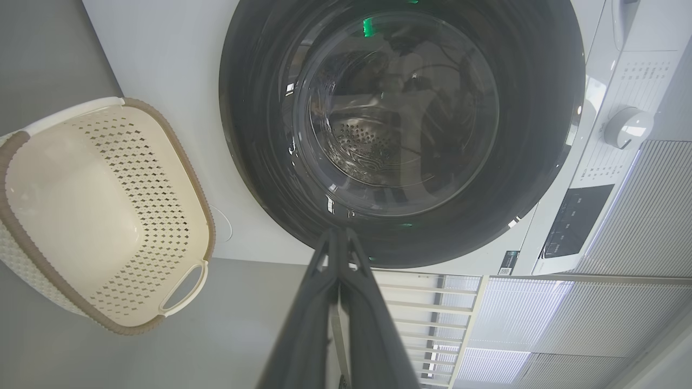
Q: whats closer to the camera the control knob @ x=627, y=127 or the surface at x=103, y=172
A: control knob @ x=627, y=127
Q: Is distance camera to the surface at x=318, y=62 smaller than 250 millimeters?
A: No.
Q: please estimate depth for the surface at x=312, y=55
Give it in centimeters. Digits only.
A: 34.5
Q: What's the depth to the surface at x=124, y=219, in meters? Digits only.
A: 0.437
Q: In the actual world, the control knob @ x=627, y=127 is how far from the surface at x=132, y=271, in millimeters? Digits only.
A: 752
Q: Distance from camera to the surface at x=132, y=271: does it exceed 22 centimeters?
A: Yes.
